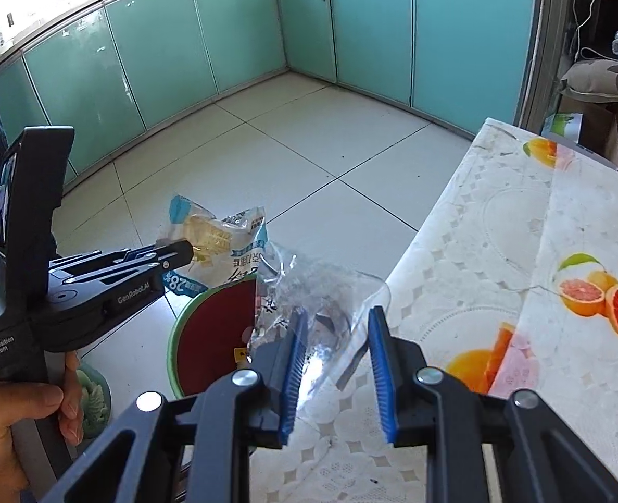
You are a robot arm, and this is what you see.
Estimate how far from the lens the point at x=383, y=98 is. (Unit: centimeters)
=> The depth is 117.3 cm.
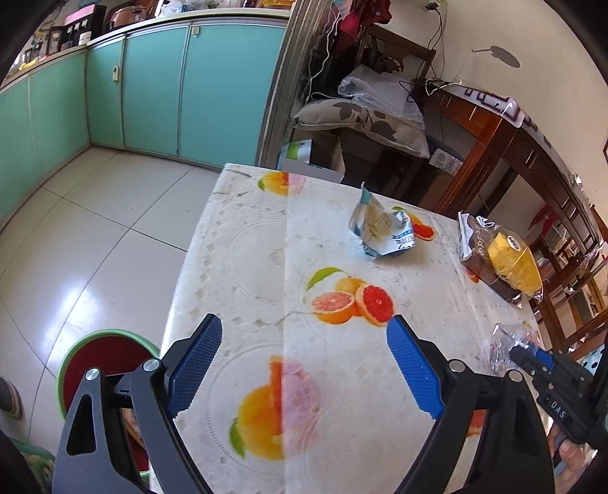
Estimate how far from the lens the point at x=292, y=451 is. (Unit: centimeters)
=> The depth is 10.5 cm.
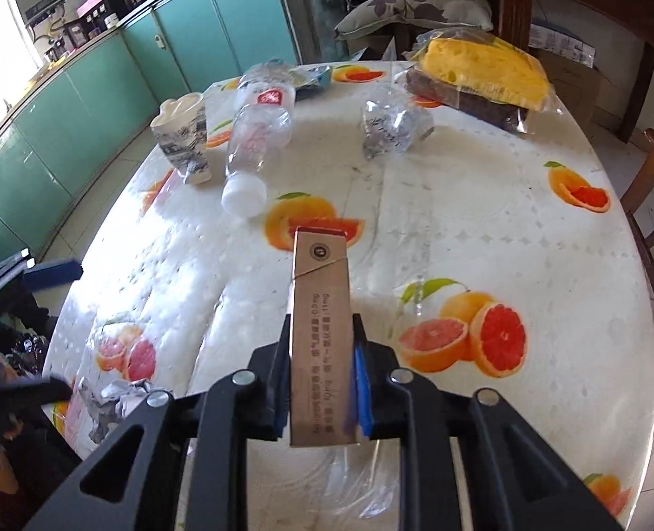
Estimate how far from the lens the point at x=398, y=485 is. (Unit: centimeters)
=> The depth is 10.7 cm.
